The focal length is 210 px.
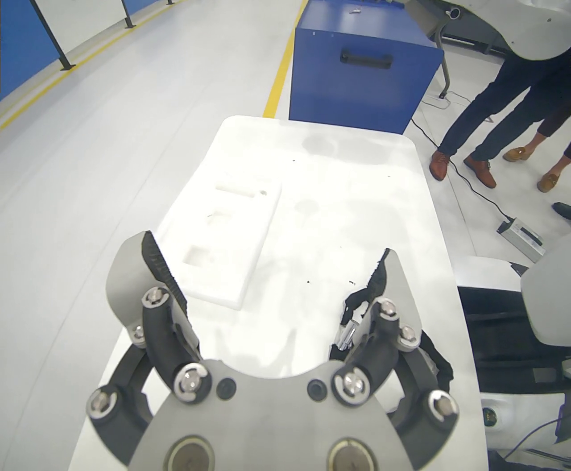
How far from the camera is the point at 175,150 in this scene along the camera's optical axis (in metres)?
1.49

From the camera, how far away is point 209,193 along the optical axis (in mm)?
471

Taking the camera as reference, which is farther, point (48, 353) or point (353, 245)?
point (48, 353)

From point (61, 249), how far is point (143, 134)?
1.01m

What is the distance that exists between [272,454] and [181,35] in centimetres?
401.7

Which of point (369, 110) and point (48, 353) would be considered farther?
point (48, 353)

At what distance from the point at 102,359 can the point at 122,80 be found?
8.439 ft

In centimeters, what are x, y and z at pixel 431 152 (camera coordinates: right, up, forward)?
(123.3, 68.0, 160.5)

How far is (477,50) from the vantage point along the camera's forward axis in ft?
9.96

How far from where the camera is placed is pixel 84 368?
810 millimetres

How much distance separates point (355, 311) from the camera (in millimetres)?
374

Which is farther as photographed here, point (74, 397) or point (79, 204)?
point (79, 204)

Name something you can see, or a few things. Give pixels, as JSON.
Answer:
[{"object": "chain lock", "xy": [352, 308]}]

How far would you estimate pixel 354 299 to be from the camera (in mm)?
367

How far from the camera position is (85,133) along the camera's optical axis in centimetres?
158.7

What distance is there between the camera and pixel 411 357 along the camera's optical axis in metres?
0.08

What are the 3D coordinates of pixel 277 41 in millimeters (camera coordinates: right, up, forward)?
(54, 2489, 2561)

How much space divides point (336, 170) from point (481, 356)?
0.72 m
